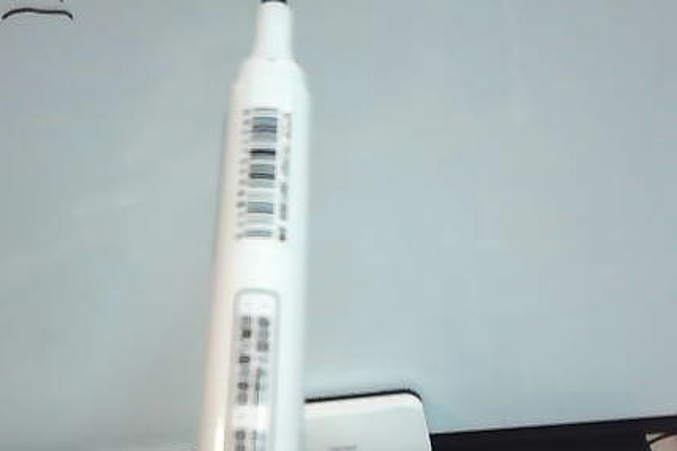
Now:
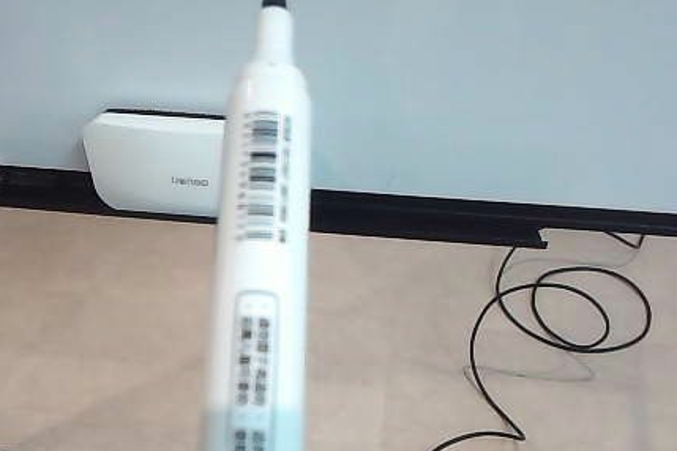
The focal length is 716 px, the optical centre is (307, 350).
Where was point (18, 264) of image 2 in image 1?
out of view
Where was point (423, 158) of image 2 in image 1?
[528, 397]
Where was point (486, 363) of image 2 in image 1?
out of view
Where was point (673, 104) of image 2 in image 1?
out of view
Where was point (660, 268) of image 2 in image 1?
out of view
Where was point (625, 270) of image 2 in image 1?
out of view
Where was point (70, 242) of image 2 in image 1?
out of view
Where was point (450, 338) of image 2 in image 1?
out of view
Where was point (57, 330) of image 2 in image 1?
out of view
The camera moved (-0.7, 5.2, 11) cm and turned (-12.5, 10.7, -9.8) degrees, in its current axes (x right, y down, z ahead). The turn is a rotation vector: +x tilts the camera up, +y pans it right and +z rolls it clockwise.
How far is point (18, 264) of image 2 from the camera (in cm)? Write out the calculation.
Match in image 1: out of view, so can't triangulate
Depth by eye: about 151.1 cm
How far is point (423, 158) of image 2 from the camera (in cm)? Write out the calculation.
Match in image 1: (528, 397)
Lens distortion: small
Corrected for the turn = (528, 397) rotated by (12.5, -10.7, 9.8) degrees = (391, 266)
Parallax in y = 266 - 158 = 108 px
Pixels from centre = 266 - 350 = -84 px
Depth = (focal length * move down - pixels from centre * move ahead) / parallax = (716 * 5.2 - (-84) * 11) / 108 = (3723.2 - (-924)) / 108 = 4647.2 / 108 = 43.0 cm
